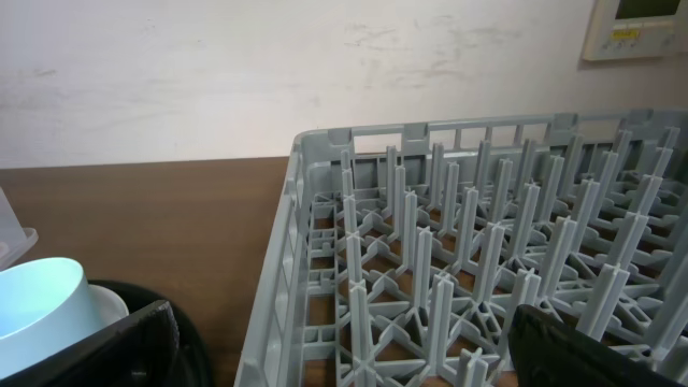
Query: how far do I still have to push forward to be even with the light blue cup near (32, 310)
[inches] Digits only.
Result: 4.3
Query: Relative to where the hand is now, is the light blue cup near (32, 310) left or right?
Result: left
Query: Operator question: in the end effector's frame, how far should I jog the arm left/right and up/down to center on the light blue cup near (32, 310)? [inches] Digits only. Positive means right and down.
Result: (-8.4, 4.0)
